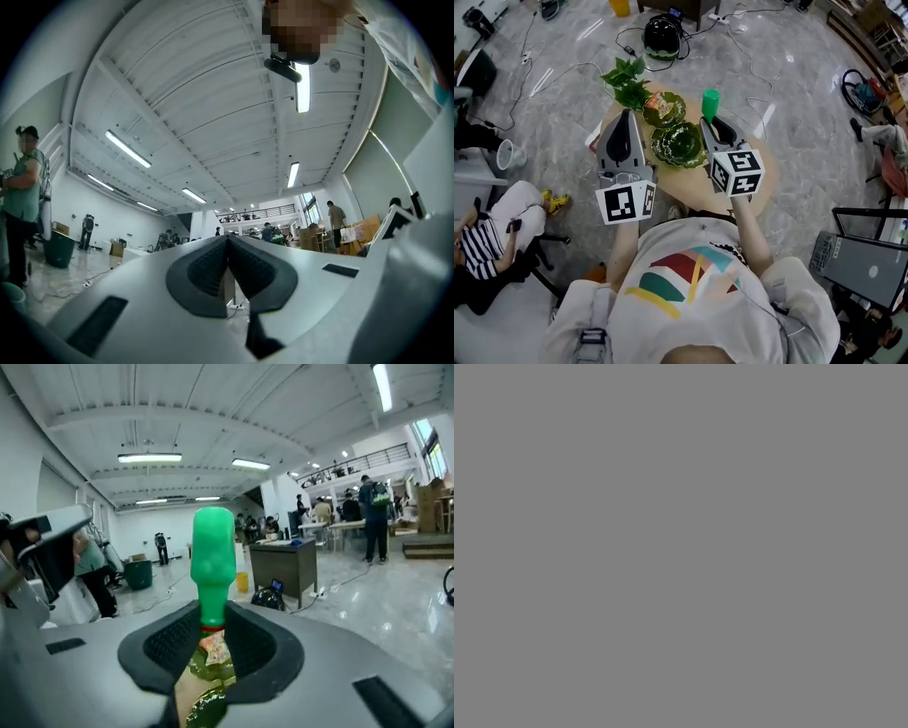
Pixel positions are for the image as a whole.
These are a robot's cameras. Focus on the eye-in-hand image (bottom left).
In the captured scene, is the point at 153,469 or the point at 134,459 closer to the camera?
the point at 134,459

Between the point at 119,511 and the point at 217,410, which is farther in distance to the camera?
the point at 119,511

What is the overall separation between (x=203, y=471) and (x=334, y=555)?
4.121 meters

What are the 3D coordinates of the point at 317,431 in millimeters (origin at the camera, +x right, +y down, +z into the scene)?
(2132, -2472, 2165)

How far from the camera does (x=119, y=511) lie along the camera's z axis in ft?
13.855

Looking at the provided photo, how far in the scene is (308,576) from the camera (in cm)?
149.8

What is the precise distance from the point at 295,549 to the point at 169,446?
283.3cm

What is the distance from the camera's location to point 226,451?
2772mm

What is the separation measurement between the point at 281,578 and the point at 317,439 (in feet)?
11.429

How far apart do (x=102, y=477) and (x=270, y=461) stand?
4652mm

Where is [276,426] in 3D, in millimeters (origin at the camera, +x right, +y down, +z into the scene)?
(1041, -2292, 2030)

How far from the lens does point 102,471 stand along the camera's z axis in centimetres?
213.3

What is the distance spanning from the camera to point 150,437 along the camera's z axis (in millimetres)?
1709

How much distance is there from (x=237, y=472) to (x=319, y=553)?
3429 millimetres

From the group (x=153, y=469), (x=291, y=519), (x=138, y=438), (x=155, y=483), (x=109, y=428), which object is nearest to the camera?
(x=109, y=428)

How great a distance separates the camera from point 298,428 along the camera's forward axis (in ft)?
6.814

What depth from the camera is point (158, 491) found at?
4360 mm

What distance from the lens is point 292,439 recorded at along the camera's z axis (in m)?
2.530

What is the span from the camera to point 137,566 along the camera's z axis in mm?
2534

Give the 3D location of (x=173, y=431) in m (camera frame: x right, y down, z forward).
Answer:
(-0.884, -1.956, 1.754)

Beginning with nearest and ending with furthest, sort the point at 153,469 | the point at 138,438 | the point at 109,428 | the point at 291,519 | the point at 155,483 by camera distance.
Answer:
the point at 109,428 → the point at 138,438 → the point at 153,469 → the point at 155,483 → the point at 291,519

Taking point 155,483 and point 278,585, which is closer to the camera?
point 278,585

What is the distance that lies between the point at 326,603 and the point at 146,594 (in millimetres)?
2938
